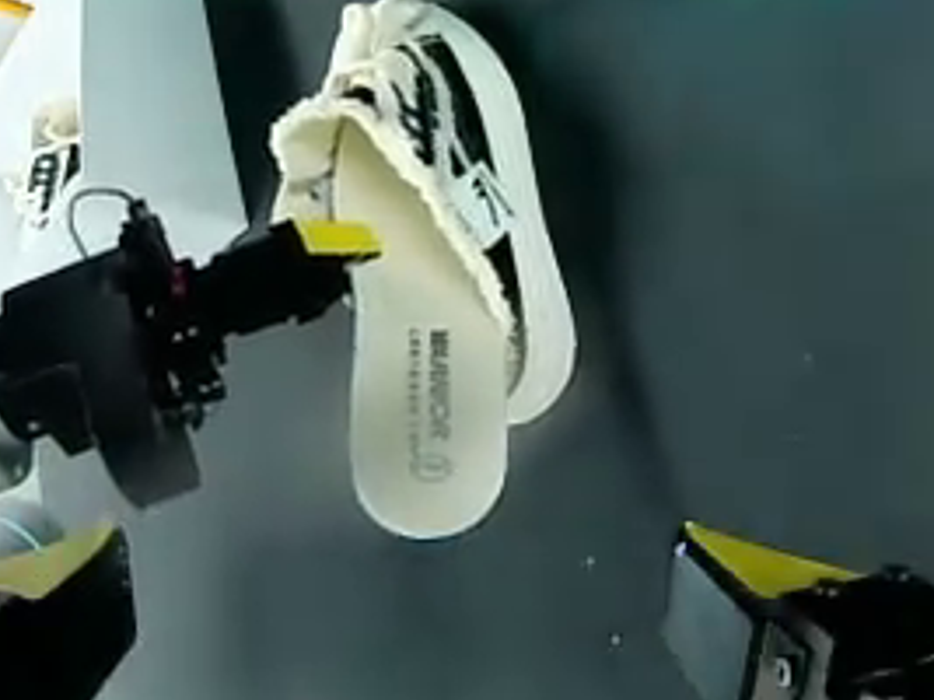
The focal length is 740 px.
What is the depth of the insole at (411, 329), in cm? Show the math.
Actual size ≈ 6.4 cm
Edge pixels: (356, 333), (499, 323)
Apparent size = sqrt((499 - 356)^2 + (333 - 323)^2) = 143 px
Depth = focal length * actual size / apparent size = 740 * 6.4 / 143 = 33.1 cm
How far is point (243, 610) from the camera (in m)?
0.48
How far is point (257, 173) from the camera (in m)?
0.55
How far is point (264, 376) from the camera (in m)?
0.50
